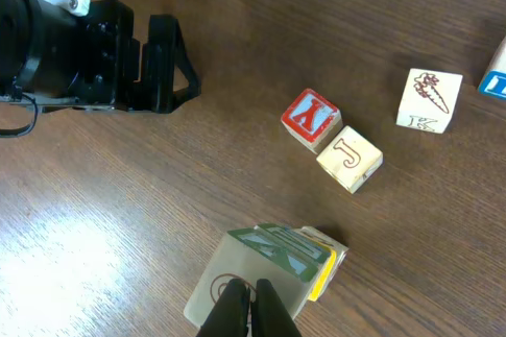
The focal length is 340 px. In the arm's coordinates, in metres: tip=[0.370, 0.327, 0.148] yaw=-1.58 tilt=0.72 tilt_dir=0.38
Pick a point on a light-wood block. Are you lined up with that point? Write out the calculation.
Light-wood block: pixel (350, 159)
Where the gripper would land if lowered vertically: (319, 270)
Gap right in the picture ≈ 0.027 m
Gap up in the picture ≈ 0.071 m
Picture right, in the arm's axes = (cos(yaw), sin(yaw)) = (cos(-1.58), sin(-1.58)) = (-0.009, -1.000)
Picture up, in the arm's axes = (-sin(yaw), cos(yaw)) = (1.000, -0.009)
Move = gap right · picture right + gap up · picture up = 0.027 · (-0.009, -1.000) + 0.071 · (1.000, -0.009) = (0.071, -0.028) m
Goal = tip + move = (0.370, 0.327) + (0.071, -0.028) = (0.441, 0.299) m
Distance to move = √(0.071² + (-0.028)²) = 0.076 m
Lined up (within 0.02 m)? 0.076 ≥ 0.02, so no
